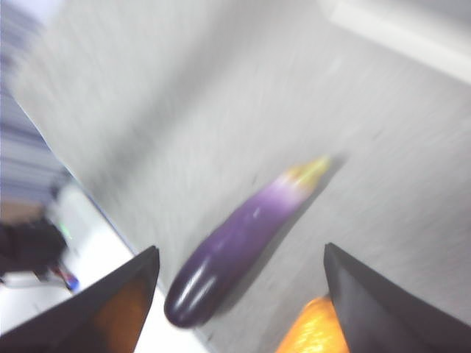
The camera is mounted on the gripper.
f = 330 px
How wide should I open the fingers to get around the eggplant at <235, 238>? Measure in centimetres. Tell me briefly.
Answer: Best guess: 4.3 centimetres.
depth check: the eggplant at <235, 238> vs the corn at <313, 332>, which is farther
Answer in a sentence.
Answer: That's the eggplant.
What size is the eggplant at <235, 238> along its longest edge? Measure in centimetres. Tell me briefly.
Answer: Maybe 18.6 centimetres.
